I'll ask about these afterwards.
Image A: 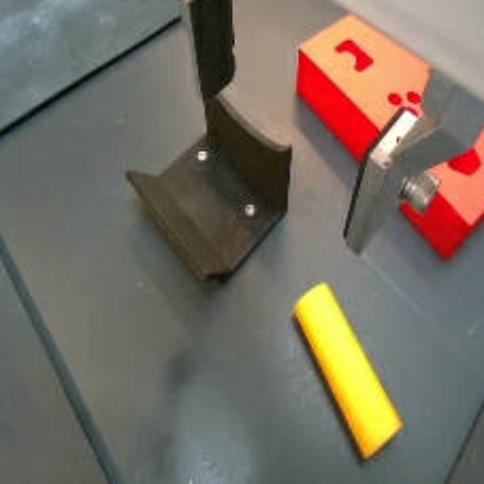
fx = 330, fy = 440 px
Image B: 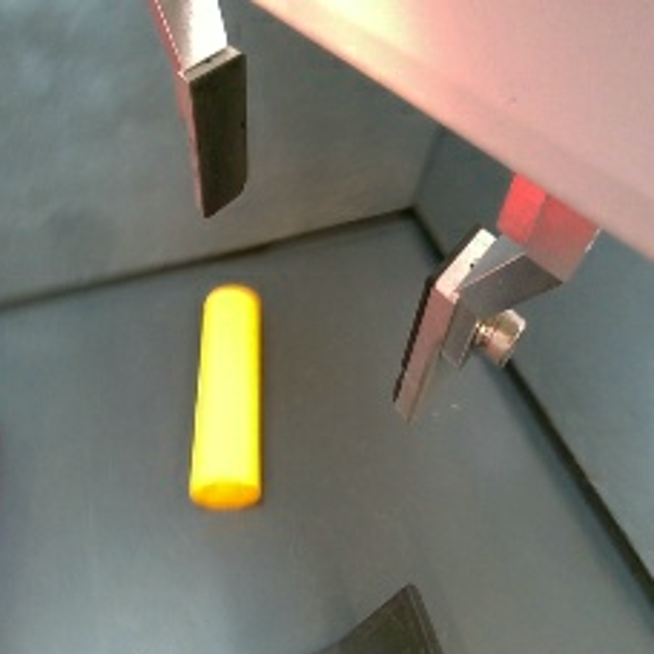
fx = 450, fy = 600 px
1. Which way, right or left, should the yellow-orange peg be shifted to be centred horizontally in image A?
left
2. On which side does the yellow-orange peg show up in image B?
left
